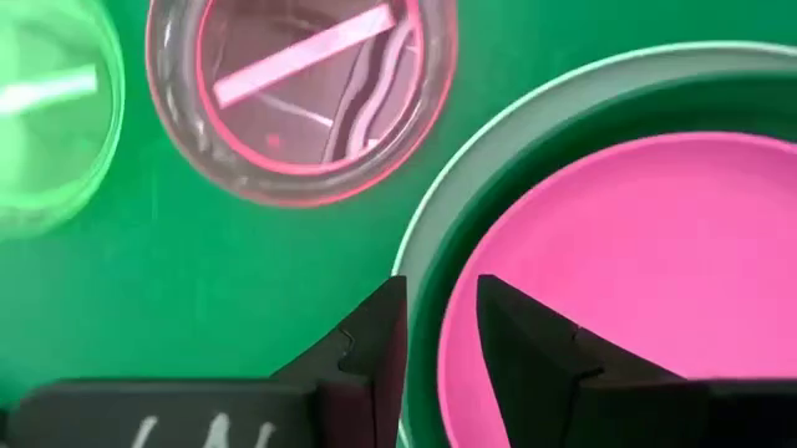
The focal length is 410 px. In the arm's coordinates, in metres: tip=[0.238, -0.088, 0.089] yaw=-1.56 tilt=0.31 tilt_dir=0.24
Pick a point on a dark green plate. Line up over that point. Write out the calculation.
Dark green plate: pixel (429, 280)
Where the gripper would land: (436, 258)
Gap right in the picture ≈ -0.004 m
Gap up in the picture ≈ -0.011 m
Picture right, in the arm's axes = (cos(yaw), sin(yaw)) = (cos(-1.56), sin(-1.56)) = (0.011, -1.000)
Picture up, in the arm's axes = (-sin(yaw), cos(yaw)) = (1.000, 0.011)
Move = gap right × picture right + gap up × picture up = -0.004 × (0.011, -1.000) + (-0.011) × (1.000, 0.011) = (-0.011, 0.004) m
New position = tip + move = (0.238, -0.088) + (-0.011, 0.004) = (0.227, -0.084) m
Length of the move = √((-0.011)² + 0.004²) = 0.012 m
Lined up before the move (within 0.02 m)? 0.012 < 0.02, so yes
